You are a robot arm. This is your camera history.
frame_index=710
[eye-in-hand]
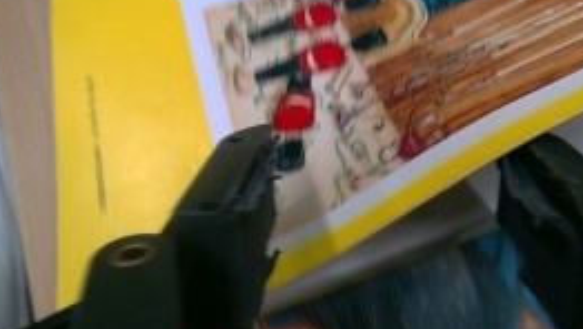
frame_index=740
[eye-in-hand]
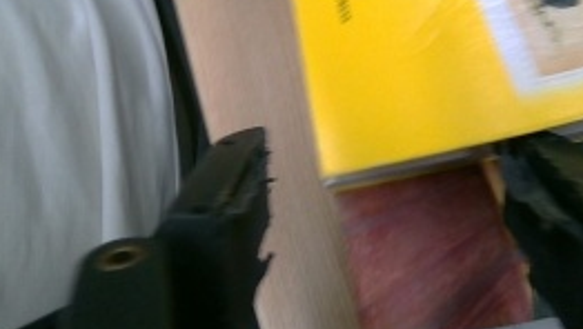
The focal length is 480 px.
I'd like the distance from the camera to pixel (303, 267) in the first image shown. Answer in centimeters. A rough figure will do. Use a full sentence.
The image puts pixel (303, 267) in the first image shown at a depth of 11 cm.
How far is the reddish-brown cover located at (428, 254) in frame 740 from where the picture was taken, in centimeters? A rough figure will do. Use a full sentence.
The reddish-brown cover located at (428, 254) in frame 740 has a depth from the camera of 11 cm.
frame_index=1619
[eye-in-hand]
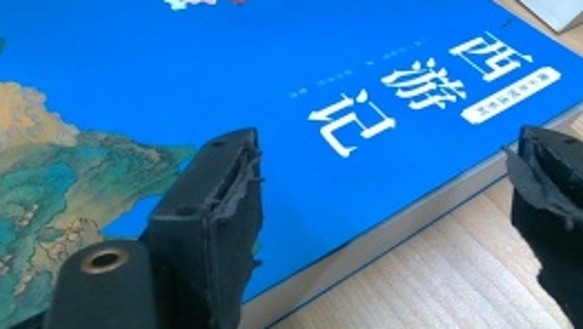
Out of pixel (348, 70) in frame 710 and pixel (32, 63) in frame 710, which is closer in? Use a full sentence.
Comparing pixel (348, 70) in frame 710 and pixel (32, 63) in frame 710, the smaller distance from the camera belongs to pixel (348, 70) in frame 710.
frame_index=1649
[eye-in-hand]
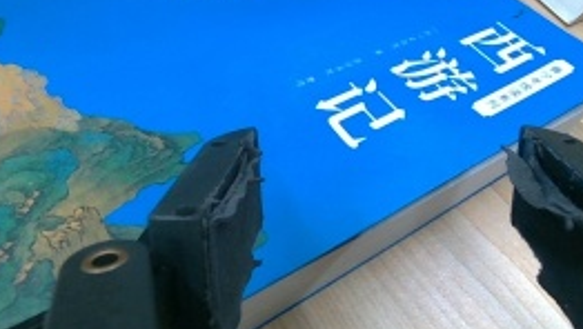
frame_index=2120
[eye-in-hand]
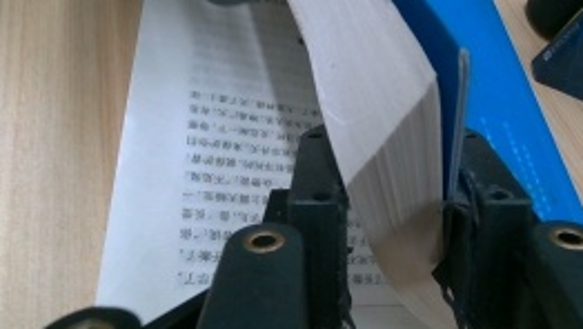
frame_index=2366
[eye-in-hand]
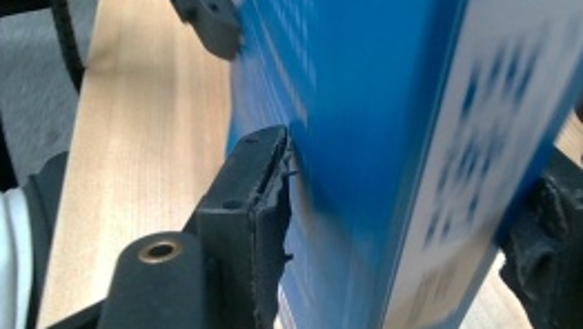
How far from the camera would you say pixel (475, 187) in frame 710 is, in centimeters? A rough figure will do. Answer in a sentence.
The camera's distance to pixel (475, 187) in frame 710 comes out to 13 cm.
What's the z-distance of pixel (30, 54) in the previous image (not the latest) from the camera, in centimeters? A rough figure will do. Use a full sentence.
The depth of pixel (30, 54) in the previous image (not the latest) is 19 cm.
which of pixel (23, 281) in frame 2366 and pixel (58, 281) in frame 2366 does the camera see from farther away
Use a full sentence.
Of the pair pixel (23, 281) in frame 2366 and pixel (58, 281) in frame 2366, the one farther out is pixel (23, 281) in frame 2366.
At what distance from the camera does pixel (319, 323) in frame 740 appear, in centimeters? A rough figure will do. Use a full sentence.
Pixel (319, 323) in frame 740 has a depth from the camera of 16 cm.
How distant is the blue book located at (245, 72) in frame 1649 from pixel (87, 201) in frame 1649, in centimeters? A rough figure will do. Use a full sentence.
The Euclidean distance from pixel (87, 201) in frame 1649 to the blue book located at (245, 72) in frame 1649 measures 6 cm.
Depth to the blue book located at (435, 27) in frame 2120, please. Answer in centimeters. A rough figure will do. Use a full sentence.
Looking through the camera, the blue book located at (435, 27) in frame 2120 is about 8 cm away.
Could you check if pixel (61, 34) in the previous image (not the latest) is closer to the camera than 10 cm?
No.
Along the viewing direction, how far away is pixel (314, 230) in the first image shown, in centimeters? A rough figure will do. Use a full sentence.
Measured from the camera, pixel (314, 230) in the first image shown is 10 cm away.
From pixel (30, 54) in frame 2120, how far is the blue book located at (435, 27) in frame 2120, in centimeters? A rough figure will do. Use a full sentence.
From pixel (30, 54) in frame 2120 to the blue book located at (435, 27) in frame 2120 it is 17 cm.
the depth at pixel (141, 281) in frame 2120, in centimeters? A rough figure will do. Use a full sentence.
The z-distance from the camera to pixel (141, 281) in frame 2120 is 16 cm.
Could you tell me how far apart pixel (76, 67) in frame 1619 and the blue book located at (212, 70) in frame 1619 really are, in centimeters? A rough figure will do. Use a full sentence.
distance from pixel (76, 67) in frame 1619 to the blue book located at (212, 70) in frame 1619 is roughly 4 cm
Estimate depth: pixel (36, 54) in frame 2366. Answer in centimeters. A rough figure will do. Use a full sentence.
The camera sees pixel (36, 54) in frame 2366 at a depth of 144 cm.
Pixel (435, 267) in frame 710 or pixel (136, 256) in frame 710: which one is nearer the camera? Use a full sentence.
Of pixel (435, 267) in frame 710 and pixel (136, 256) in frame 710, the shallower in depth is pixel (136, 256) in frame 710.
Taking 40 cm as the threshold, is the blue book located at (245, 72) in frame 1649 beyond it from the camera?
No.
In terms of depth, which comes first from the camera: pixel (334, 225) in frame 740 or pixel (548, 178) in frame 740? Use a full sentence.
Checking pixel (334, 225) in frame 740 against pixel (548, 178) in frame 740, the one with less depth is pixel (548, 178) in frame 740.
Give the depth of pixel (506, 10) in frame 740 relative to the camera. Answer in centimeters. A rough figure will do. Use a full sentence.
Looking through the camera, pixel (506, 10) in frame 740 is about 10 cm away.
